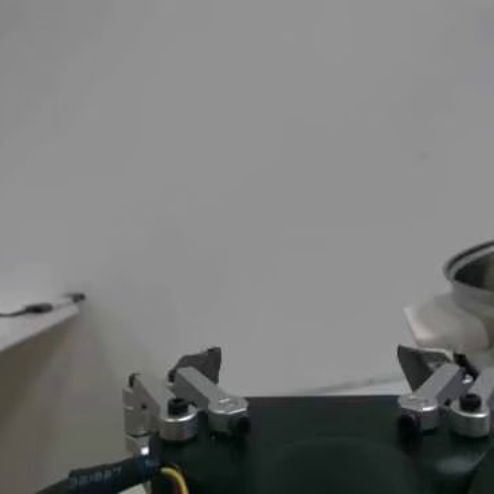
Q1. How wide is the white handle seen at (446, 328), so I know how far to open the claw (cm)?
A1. Looks like 4.2 cm.

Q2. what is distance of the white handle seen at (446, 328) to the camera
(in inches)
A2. 11.7 in.

